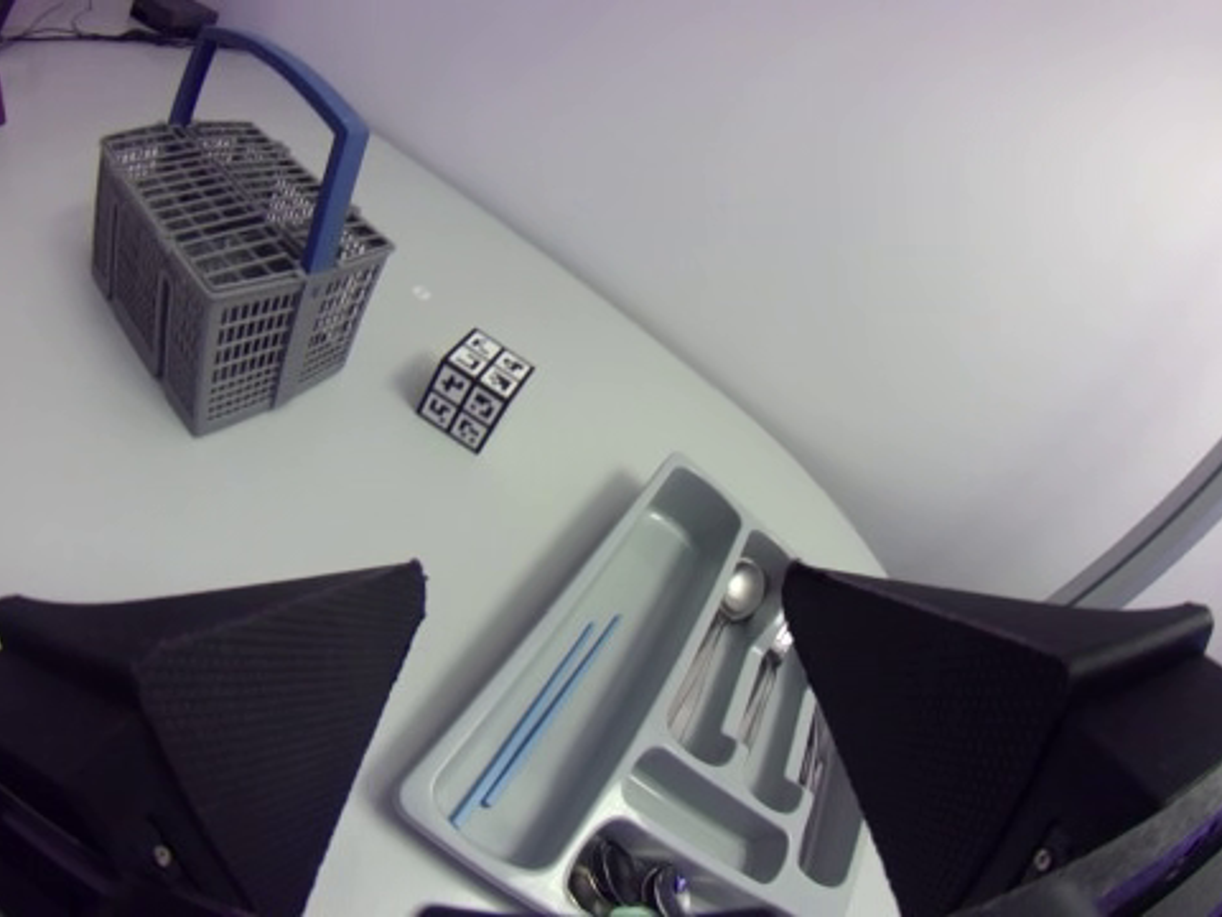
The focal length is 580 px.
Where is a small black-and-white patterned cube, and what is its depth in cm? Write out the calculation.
Location: (477, 380)
Opposite edges: (444, 431), (500, 346)
Size in pixels = √((500 - 444)² + (431 - 346)²) = 102 px
Physical size ≈ 7.9 cm
Depth = focal length × physical size / size in pixels = 580 × 7.9 / 102 = 44.9 cm
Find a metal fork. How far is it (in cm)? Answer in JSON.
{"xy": [767, 671], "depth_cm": 43.5}
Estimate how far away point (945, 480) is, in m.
0.727
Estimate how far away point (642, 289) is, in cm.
76.7
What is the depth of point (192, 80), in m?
0.280
